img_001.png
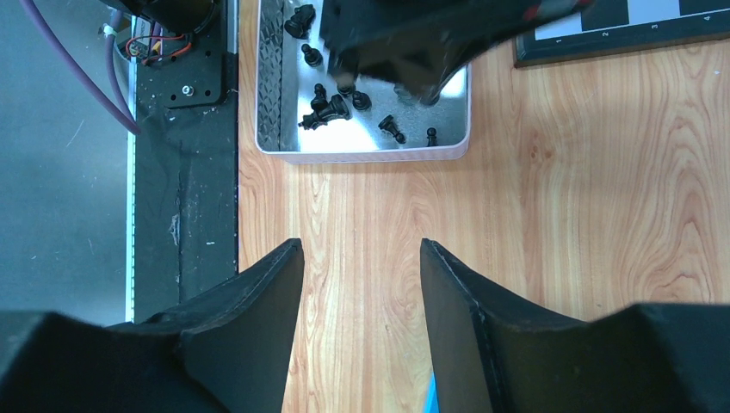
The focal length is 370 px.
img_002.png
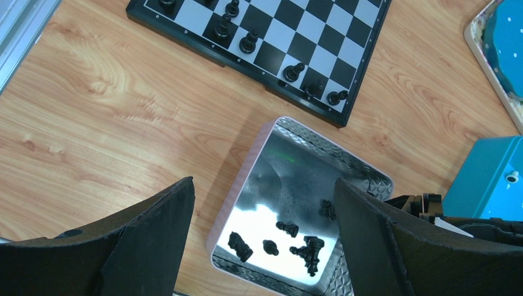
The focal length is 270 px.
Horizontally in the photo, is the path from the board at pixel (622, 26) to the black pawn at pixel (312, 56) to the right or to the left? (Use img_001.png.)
left
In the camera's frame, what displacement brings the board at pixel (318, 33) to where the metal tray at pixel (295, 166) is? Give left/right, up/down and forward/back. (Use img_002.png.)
3.0cm left, 16.7cm down, 0.0cm forward
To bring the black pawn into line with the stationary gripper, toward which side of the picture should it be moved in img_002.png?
left
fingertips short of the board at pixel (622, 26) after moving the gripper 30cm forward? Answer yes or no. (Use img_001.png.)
no
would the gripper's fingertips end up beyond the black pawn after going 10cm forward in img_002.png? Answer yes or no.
no
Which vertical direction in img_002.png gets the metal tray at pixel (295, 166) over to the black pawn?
up
